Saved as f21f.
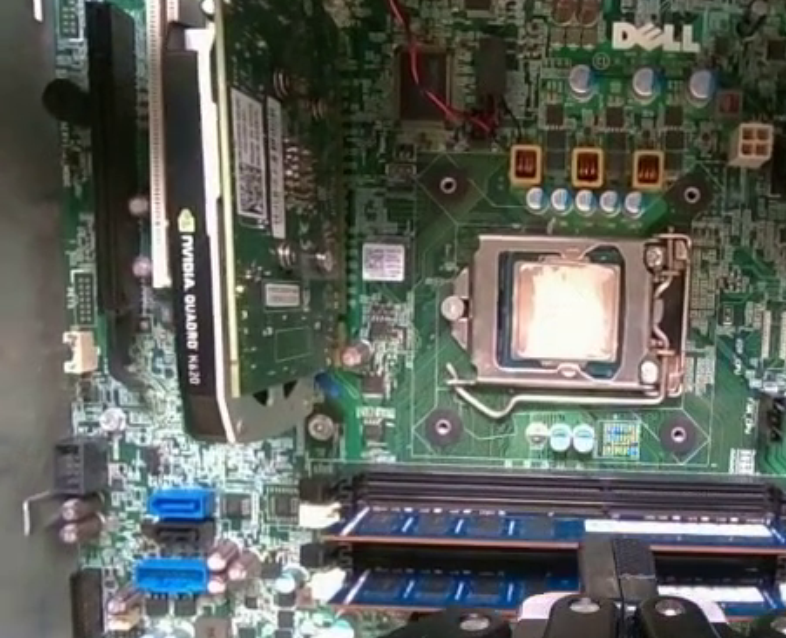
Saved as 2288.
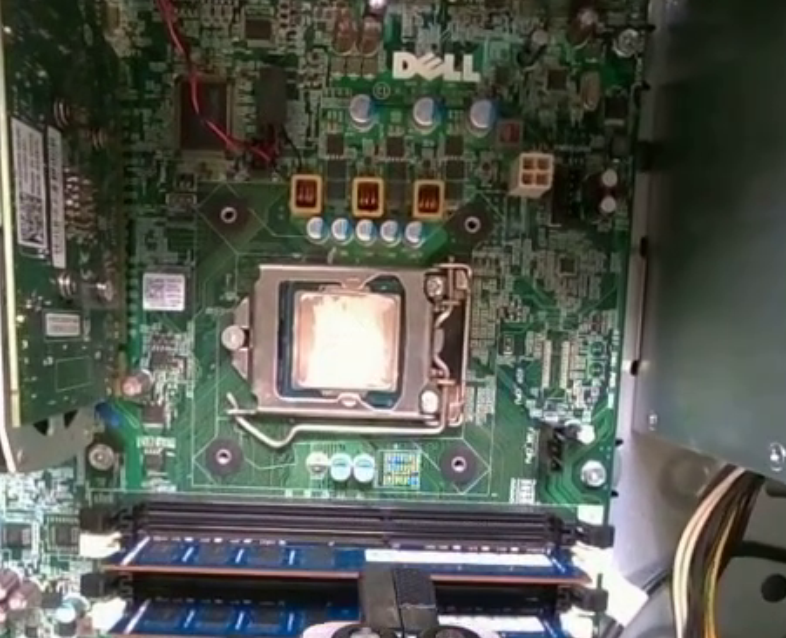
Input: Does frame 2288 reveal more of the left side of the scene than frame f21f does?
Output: No
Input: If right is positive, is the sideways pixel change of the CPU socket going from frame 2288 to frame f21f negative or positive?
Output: Positive
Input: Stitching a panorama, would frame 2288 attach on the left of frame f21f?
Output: No
